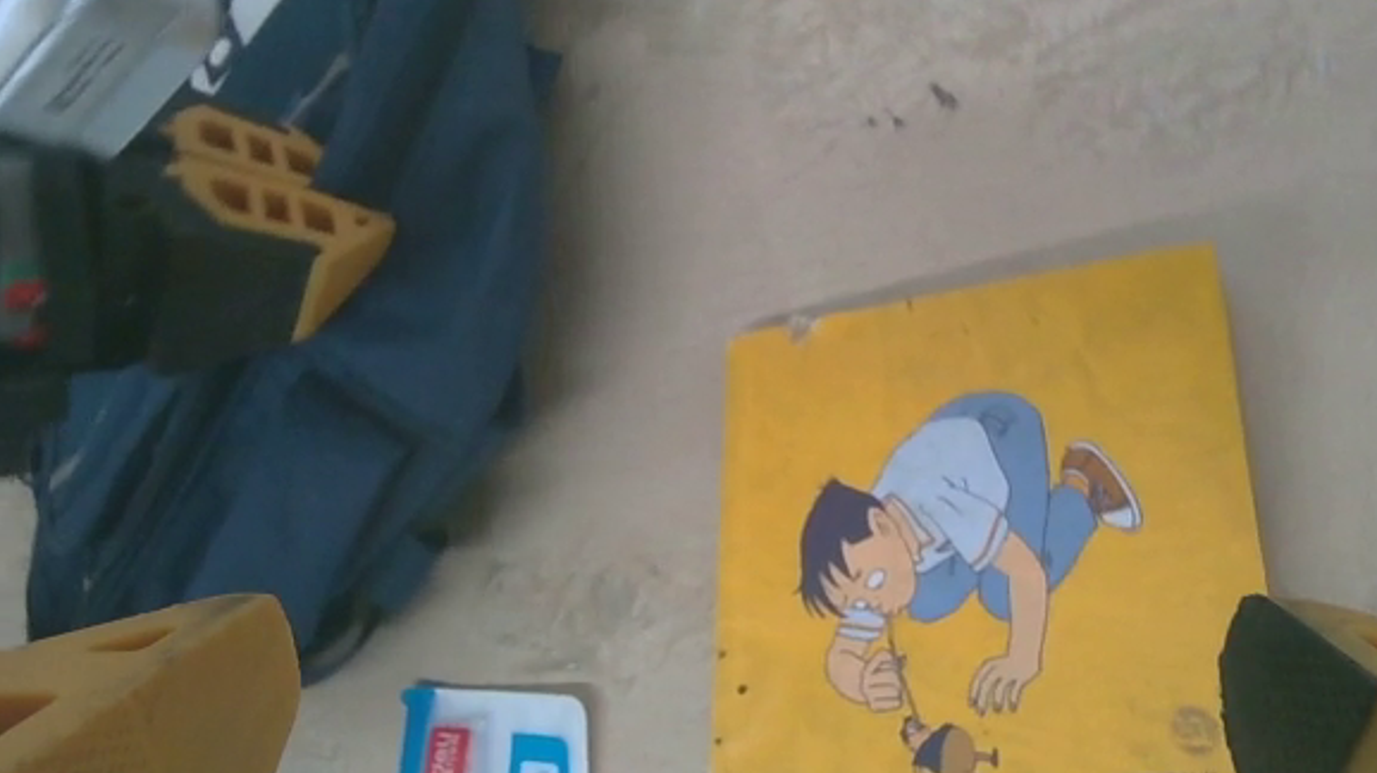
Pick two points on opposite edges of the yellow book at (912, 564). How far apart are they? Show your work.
True size: about 14.0 cm
Opposite edges: (721, 564), (1261, 564)
Size in the image = 1261 - 721 = 540 px
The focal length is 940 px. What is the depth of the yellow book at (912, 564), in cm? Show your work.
Distance = focal length * true size / size in the image = 940 * 14.0 / 540 = 24.4 cm
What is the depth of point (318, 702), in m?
0.360
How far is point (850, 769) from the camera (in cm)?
23.7
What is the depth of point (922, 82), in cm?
30.3
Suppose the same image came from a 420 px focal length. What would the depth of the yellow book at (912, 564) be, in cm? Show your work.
Distance = focal length * true size / size in the image = 420 * 14.0 / 540 = 10.9 cm
